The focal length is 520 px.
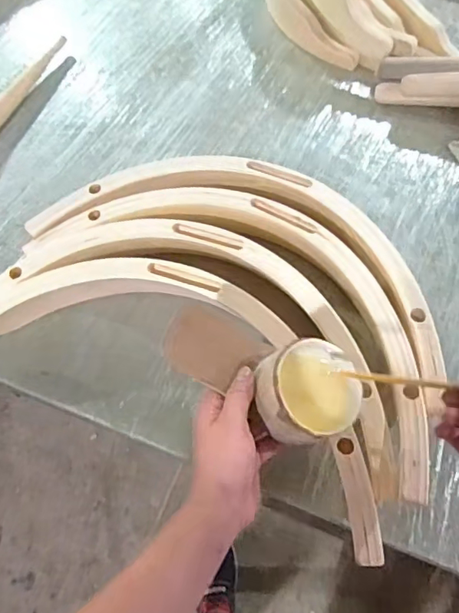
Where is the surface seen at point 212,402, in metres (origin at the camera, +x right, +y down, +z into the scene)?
(-0.014, 0.078, 0.431)

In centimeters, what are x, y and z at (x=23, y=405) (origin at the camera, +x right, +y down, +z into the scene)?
(-57.1, 27.2, 144.9)

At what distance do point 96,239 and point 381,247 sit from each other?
0.345 m

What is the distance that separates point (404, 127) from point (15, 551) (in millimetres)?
1241

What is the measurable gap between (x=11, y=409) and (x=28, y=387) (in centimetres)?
91.9

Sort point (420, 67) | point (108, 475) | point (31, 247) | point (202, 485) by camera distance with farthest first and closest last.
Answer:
point (108, 475) → point (420, 67) → point (31, 247) → point (202, 485)

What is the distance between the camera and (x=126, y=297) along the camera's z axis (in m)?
0.653

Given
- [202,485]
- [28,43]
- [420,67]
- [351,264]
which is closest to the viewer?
[202,485]

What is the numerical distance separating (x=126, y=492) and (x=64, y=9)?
3.697 ft

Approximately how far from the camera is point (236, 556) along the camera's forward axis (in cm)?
122.1

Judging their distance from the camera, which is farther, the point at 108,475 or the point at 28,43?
the point at 108,475

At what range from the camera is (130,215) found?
0.656 m

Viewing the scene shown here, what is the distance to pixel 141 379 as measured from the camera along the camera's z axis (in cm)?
61.5

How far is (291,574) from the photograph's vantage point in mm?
1211

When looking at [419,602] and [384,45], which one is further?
[419,602]

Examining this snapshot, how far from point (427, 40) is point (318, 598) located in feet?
3.754

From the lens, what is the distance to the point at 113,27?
0.957 meters

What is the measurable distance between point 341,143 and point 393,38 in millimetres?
201

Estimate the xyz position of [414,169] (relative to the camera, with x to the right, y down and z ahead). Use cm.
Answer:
(27.1, -20.1, 74.2)

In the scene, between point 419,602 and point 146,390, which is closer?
point 146,390

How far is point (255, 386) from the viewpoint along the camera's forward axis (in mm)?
440

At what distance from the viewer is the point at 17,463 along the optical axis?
1361mm

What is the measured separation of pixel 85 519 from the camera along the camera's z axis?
1.297 metres
